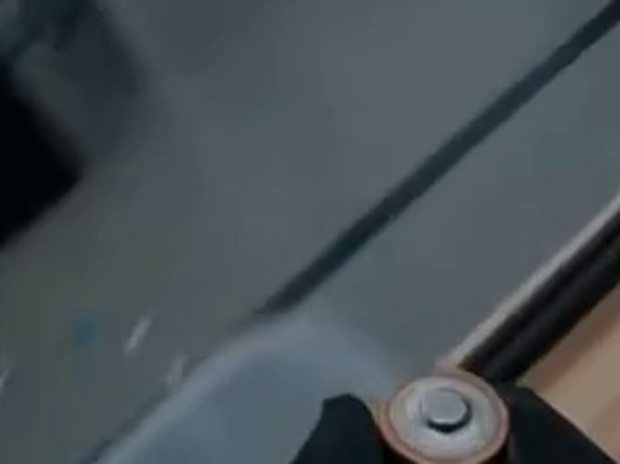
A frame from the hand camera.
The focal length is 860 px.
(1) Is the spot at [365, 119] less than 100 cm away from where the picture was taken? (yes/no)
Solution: no
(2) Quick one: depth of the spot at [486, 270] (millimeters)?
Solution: Its depth is about 1626 mm.
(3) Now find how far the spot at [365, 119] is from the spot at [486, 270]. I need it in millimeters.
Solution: My estimate is 642 mm.
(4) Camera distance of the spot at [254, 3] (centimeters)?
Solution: It's about 279.3 cm away.
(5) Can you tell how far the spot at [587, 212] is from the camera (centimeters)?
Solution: It's about 162.7 cm away.
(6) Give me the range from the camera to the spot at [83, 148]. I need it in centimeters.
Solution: Roughly 257.4 cm.
